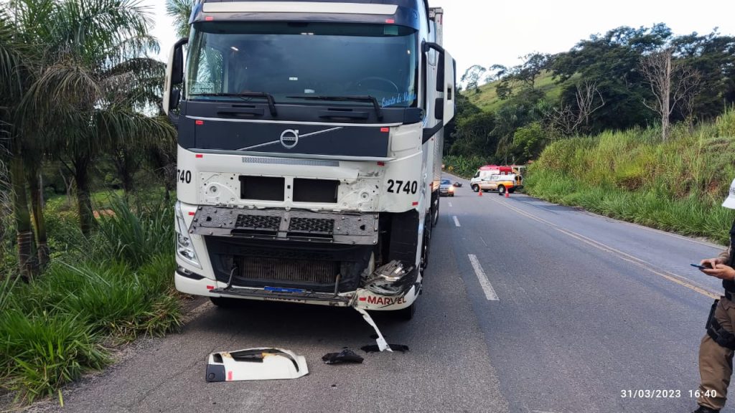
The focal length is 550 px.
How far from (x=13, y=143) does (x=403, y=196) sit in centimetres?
623

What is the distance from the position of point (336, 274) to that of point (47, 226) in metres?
9.77

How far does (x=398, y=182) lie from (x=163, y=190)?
8.75 metres

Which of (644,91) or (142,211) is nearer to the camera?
(142,211)

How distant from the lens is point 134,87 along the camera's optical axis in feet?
34.6

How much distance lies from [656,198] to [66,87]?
63.7 ft

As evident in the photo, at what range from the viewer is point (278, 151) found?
16.9ft

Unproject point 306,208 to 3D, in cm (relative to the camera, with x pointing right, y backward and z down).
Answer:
(-58, -523, 2)

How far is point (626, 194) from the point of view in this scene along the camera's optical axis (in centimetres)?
2295

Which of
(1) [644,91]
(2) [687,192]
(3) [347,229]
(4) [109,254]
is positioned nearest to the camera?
(3) [347,229]

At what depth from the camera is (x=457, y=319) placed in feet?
20.9

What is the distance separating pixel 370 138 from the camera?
16.7 feet

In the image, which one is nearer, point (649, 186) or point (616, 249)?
point (616, 249)

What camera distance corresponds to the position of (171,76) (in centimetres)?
564

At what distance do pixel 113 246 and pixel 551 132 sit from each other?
43362 millimetres

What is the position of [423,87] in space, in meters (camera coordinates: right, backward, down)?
(0.55, -5.46, -1.18)

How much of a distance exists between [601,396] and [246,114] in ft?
12.5

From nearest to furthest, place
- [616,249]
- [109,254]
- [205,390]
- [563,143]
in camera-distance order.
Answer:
[205,390] < [109,254] < [616,249] < [563,143]

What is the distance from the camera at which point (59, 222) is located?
10.6m

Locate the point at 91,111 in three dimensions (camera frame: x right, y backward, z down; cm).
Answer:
(-449, -902, -155)

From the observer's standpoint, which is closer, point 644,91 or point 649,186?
point 649,186

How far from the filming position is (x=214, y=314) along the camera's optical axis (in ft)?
20.4

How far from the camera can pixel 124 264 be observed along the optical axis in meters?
6.92
